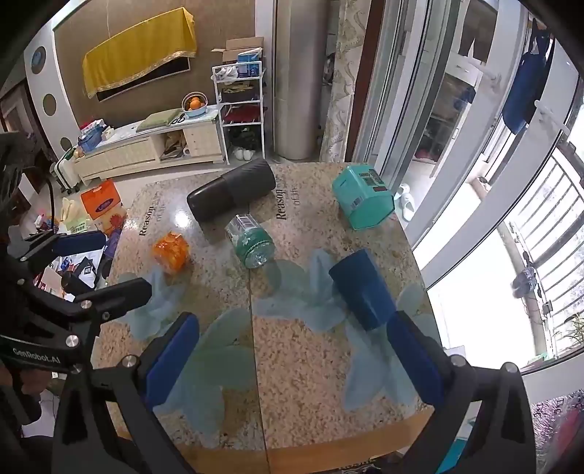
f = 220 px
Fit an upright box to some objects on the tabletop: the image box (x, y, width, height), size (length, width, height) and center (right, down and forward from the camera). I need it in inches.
orange plastic package: [152, 231, 37, 43], [2.4, 2.0, 2.5], [-8.3, 1.3, 14.3] in
green glass jar: [225, 214, 50, 55], [3.3, 2.3, 2.6], [-2.9, 0.5, 14.9] in
teal green box: [332, 164, 63, 66], [4.1, 3.6, 3.9], [5.4, -2.9, 16.7] in
black cylindrical bottle: [187, 158, 89, 64], [6.8, 2.4, 3.0], [-4.7, -3.2, 17.2] in

